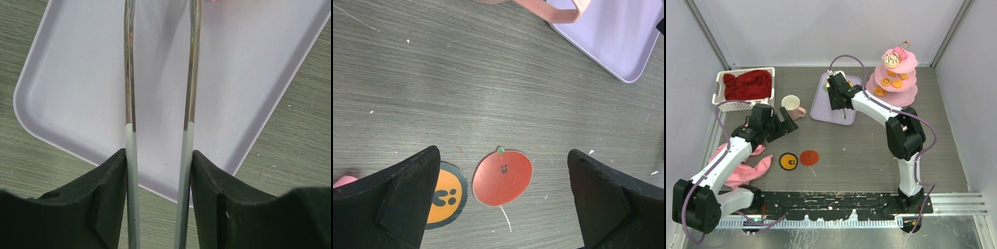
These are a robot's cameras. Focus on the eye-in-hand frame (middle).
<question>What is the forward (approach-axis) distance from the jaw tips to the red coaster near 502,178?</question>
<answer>The red coaster near 502,178: 0.054 m.</answer>
